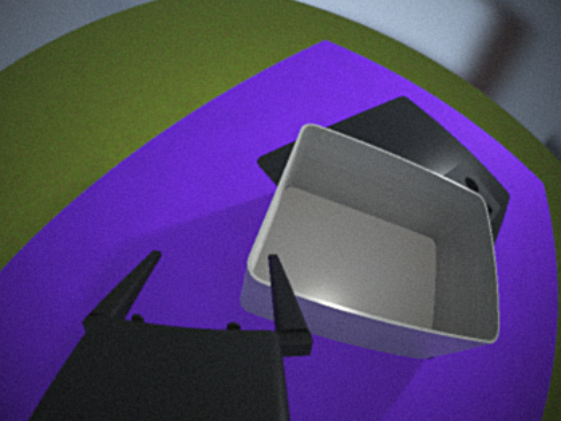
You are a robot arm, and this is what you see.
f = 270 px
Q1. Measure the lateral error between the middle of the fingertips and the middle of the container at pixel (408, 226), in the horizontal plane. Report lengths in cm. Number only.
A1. 16.7

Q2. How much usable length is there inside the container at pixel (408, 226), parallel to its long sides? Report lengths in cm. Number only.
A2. 23.9

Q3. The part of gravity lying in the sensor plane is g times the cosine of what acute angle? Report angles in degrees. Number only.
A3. 56

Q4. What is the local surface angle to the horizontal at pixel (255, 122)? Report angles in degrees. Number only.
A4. 0

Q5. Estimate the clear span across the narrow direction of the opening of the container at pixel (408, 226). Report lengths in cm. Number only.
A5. 17.2

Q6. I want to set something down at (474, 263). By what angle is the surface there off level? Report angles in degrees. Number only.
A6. 90

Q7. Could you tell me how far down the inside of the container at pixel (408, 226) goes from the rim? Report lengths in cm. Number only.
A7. 10.9

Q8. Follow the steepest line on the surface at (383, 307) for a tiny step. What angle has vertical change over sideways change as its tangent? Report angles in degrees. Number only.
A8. 0

